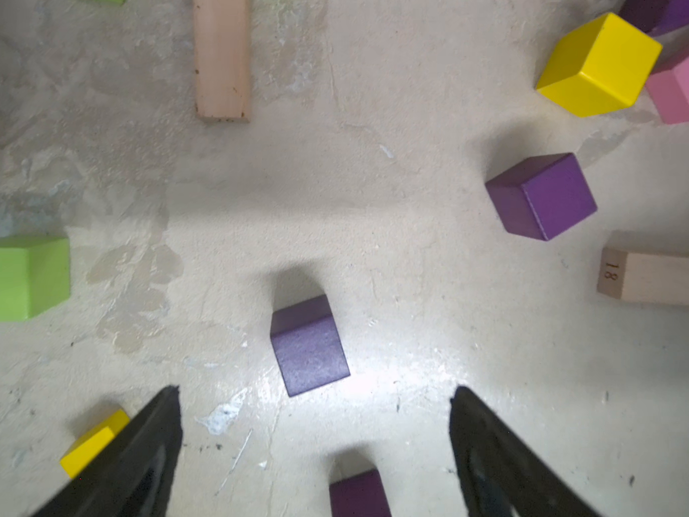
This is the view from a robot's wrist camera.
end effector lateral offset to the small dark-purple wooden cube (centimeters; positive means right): -0.4
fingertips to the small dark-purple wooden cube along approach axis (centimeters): 4.8
